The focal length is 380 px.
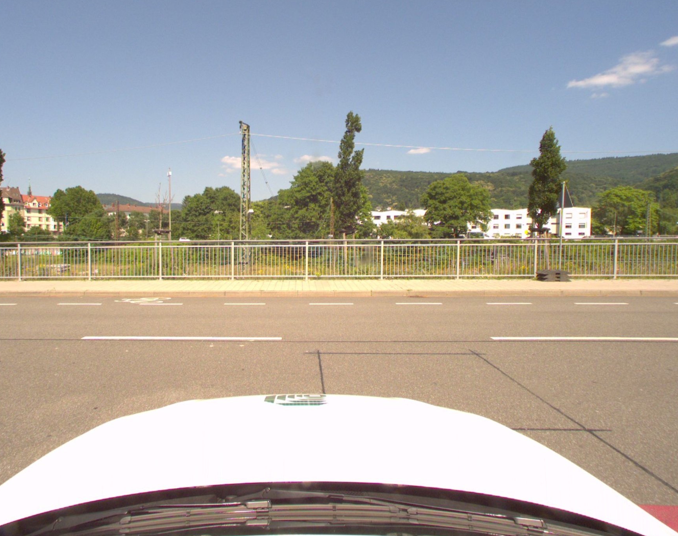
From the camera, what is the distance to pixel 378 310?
301 inches

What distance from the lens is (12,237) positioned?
14.2 meters

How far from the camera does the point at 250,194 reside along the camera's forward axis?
2679cm

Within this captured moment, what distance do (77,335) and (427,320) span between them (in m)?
5.50

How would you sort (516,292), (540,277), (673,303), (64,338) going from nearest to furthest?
(64,338) < (673,303) < (516,292) < (540,277)

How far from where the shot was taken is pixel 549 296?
33.1 ft

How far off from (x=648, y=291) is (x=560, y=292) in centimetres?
230

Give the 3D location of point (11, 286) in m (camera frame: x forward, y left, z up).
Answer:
(9.85, 9.49, -0.54)

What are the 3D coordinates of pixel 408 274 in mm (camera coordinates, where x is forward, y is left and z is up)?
(12899, -2173, -182)

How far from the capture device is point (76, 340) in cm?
496

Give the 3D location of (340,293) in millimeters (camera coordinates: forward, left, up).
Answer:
(10022, 38, -647)

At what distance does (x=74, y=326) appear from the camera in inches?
224

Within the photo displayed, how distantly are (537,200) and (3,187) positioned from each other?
20.5 m

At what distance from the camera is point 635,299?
960 cm

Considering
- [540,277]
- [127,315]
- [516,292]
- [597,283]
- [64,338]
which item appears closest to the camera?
[64,338]

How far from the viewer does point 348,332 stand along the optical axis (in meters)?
5.75

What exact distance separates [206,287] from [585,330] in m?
8.37

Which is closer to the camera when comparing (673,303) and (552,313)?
(552,313)

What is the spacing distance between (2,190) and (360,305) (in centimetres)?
1493

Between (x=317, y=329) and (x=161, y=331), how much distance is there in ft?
7.77

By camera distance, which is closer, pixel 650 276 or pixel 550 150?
pixel 650 276

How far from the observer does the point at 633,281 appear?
12045 mm

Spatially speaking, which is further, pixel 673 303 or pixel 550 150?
pixel 550 150
